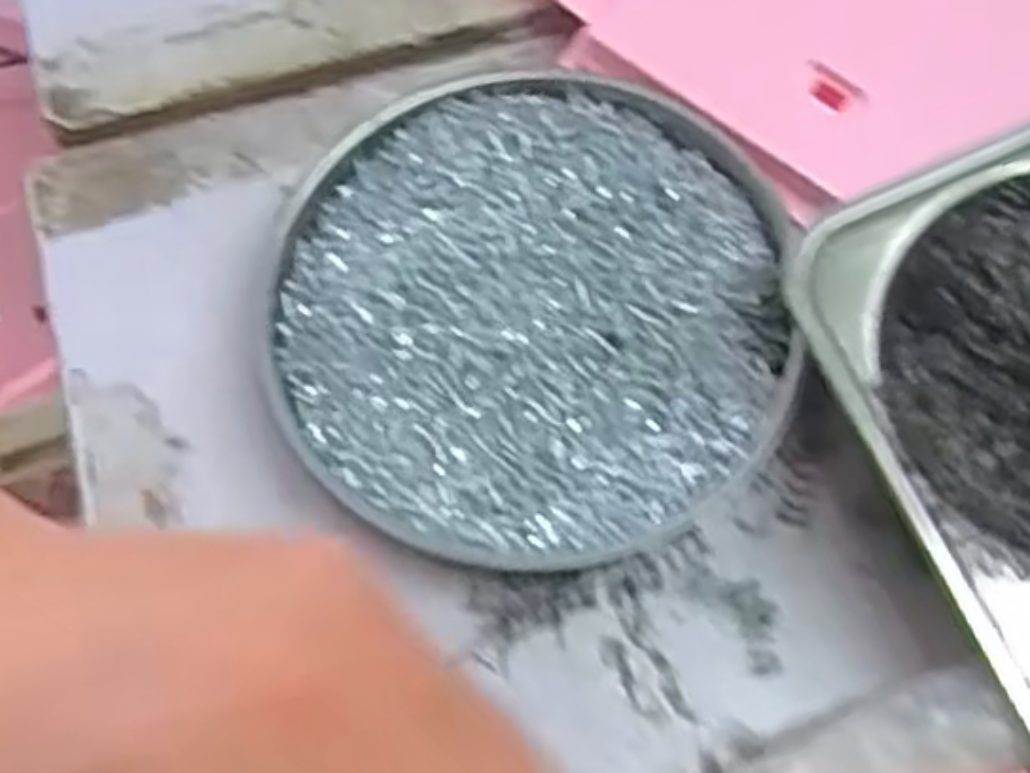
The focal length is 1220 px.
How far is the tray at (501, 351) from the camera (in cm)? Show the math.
Endpoints: (263, 340), (804, 344)
True size ≈ 14.0 cm
Size in pixels = √((804 − 263)² + (344 − 340)²) = 541 px
Distance = focal length × true size ÷ size in pixels = 1220 × 14.0 ÷ 541 = 31.6 cm
